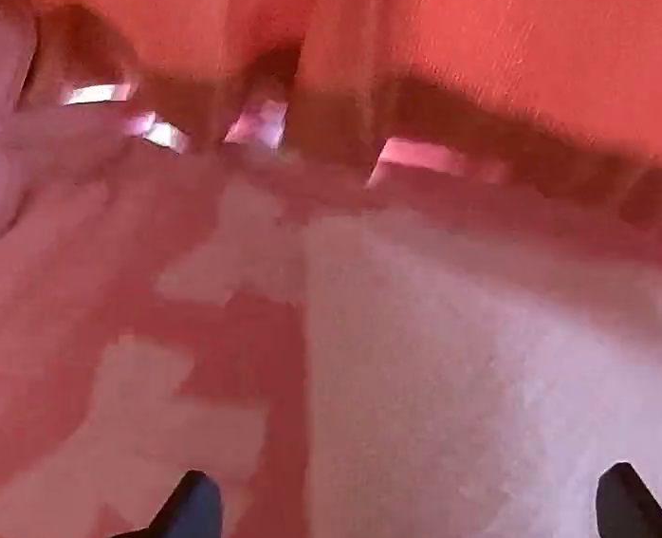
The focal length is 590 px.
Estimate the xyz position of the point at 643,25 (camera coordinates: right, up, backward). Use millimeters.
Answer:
(180, 153, -296)

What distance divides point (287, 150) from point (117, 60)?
0.130 m

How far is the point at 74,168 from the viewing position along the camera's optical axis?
13.37 inches

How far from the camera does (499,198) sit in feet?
1.259

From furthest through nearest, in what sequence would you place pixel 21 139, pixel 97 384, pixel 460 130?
pixel 460 130 > pixel 21 139 > pixel 97 384

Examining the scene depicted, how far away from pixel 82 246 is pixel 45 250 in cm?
2.1

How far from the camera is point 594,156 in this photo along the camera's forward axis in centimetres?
36.7

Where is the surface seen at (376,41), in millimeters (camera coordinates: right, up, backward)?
(24, 135, -331)

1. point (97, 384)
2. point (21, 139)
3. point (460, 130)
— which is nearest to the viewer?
point (97, 384)

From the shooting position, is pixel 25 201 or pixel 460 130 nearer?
pixel 25 201

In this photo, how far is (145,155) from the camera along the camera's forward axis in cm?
36.5

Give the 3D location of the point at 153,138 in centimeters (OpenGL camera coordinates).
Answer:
(-11.9, 8.8, -37.4)

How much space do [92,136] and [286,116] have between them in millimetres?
126

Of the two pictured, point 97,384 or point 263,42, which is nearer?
point 97,384

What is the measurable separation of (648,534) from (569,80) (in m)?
0.316

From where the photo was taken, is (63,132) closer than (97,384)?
No

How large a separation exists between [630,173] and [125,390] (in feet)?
1.135

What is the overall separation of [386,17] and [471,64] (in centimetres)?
6.1

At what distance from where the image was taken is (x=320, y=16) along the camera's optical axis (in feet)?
1.039

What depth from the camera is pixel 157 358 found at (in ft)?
0.808

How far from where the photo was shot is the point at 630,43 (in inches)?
12.09

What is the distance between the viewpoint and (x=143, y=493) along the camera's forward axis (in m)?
0.193

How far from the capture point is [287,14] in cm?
32.8
